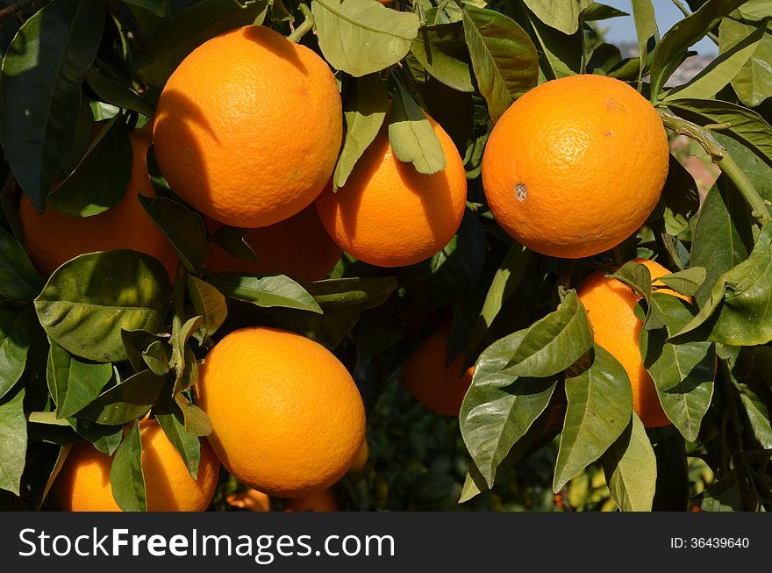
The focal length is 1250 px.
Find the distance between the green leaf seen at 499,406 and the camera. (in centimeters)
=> 56.1 cm
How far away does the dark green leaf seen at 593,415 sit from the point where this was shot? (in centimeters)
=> 55.5 cm
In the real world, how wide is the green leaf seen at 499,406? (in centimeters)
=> 3.4 cm
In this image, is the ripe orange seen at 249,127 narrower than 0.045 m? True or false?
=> False
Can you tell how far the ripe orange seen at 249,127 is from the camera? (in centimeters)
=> 51.1 cm
